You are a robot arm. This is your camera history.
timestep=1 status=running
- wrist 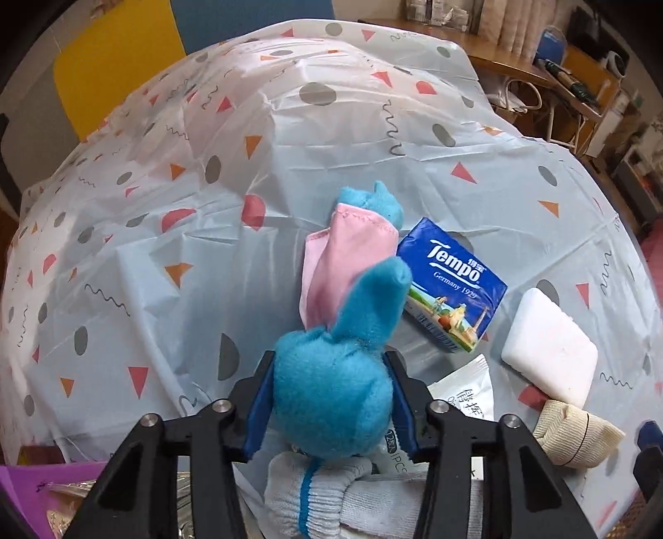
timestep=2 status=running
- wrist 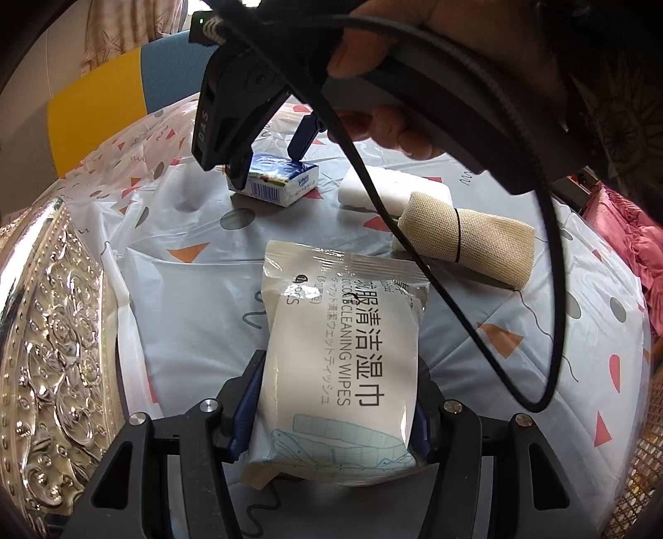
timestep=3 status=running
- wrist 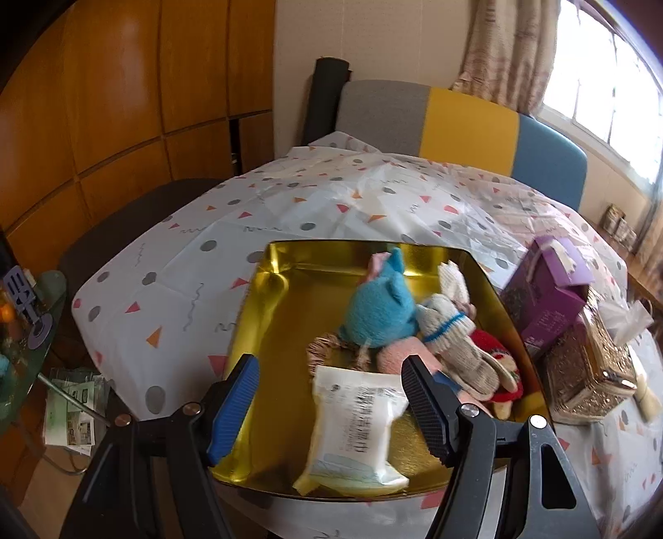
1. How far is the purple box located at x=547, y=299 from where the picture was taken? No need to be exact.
7 in or so.
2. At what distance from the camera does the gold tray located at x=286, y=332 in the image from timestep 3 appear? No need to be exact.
I'd estimate 11 in.
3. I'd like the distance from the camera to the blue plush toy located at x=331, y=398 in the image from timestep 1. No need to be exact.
Somewhere near 3 in.
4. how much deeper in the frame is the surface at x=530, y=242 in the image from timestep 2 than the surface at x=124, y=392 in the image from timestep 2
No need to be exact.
That's about 2 in.
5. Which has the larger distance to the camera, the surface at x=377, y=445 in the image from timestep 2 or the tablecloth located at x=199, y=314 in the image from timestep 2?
The more distant is the tablecloth located at x=199, y=314 in the image from timestep 2.
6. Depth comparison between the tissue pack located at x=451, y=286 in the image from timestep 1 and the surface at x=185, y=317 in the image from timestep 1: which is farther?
The farther one is the surface at x=185, y=317 in the image from timestep 1.
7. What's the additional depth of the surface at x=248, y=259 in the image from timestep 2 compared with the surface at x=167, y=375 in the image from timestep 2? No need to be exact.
Approximately 2 in.
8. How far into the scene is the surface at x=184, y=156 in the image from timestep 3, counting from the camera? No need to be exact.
Approximately 32 in.
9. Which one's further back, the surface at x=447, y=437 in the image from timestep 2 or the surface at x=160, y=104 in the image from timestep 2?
The surface at x=160, y=104 in the image from timestep 2 is the farther one.
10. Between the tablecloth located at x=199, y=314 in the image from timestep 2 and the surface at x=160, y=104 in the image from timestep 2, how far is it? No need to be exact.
Straight line: 31 in.
